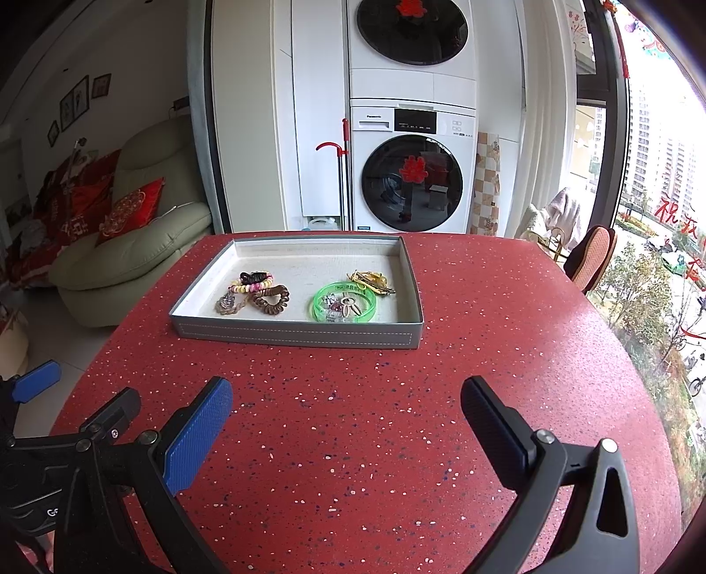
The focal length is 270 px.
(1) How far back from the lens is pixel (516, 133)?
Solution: Approx. 107.4 centimeters.
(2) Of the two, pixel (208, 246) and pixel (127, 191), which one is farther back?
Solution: Pixel (127, 191).
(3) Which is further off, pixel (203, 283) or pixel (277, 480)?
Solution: Pixel (203, 283).
